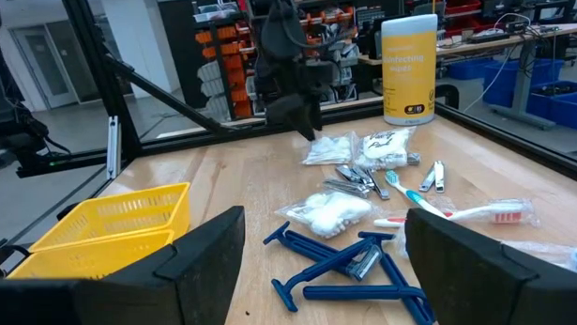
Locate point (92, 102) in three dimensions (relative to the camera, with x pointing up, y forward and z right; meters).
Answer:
(1.002, 5.126, -3.303)

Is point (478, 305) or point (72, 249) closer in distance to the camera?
point (478, 305)

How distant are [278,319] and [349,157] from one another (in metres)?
0.341

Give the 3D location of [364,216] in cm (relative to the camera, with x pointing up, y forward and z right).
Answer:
(-6.8, 37.8, 9.5)

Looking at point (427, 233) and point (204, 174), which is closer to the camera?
point (427, 233)

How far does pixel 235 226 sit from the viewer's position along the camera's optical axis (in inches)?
3.61

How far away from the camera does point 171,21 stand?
3.887 m

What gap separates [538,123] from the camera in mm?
2615

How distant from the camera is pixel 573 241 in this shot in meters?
0.288

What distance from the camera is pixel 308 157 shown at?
57.9 cm

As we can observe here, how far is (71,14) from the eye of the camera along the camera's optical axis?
0.610 metres

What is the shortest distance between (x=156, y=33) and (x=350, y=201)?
5.270 m

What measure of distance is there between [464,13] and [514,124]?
1611mm

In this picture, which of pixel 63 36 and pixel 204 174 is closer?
pixel 204 174

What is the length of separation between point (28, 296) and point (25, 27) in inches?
250.05

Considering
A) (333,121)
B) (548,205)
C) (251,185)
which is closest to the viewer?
(548,205)

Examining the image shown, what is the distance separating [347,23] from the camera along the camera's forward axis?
2.271 metres

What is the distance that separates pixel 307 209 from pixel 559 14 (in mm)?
4893

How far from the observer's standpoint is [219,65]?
2728 mm

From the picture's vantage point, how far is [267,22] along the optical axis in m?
0.445

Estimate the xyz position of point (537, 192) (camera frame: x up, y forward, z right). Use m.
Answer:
(-0.037, 0.368, 0.310)

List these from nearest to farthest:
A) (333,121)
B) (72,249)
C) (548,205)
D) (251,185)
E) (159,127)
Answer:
(72,249)
(548,205)
(251,185)
(333,121)
(159,127)

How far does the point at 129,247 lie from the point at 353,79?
2441mm
